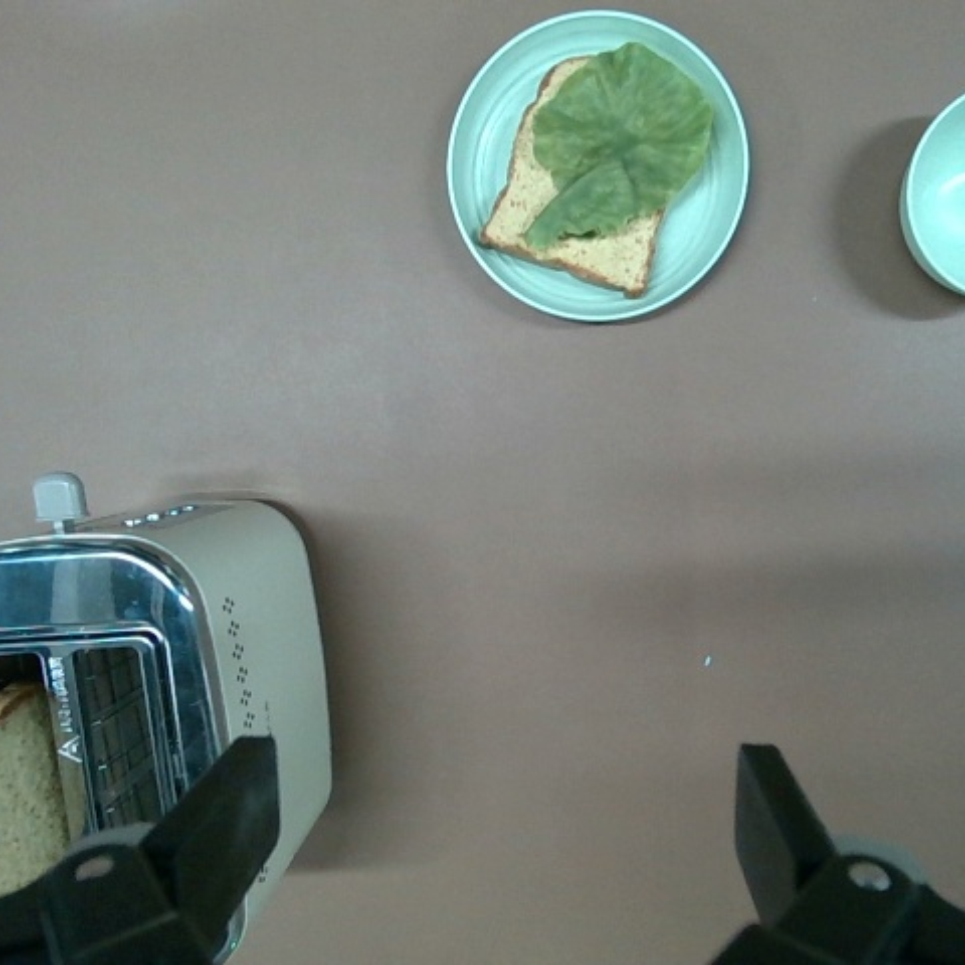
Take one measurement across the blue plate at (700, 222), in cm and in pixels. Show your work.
Physical size ≈ 20.1 cm
Edges: (447, 165), (748, 165)
Apparent size = 748 - 447 = 301 px
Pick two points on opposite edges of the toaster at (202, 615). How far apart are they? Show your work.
Physical size ≈ 20.0 cm
Edges: (63, 790), (283, 516)
Apparent size = sqrt((283 - 63)^2 + (790 - 516)^2) = 351 px
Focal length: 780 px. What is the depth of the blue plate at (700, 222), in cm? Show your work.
Depth = focal length * physical size / apparent size = 780 * 20.1 / 301 = 52.1 cm
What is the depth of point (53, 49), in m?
0.536
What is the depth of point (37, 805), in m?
0.409
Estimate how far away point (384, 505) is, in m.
0.562
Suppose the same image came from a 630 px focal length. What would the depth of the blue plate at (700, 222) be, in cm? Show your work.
Depth = focal length * physical size / apparent size = 630 * 20.1 / 301 = 42.1 cm
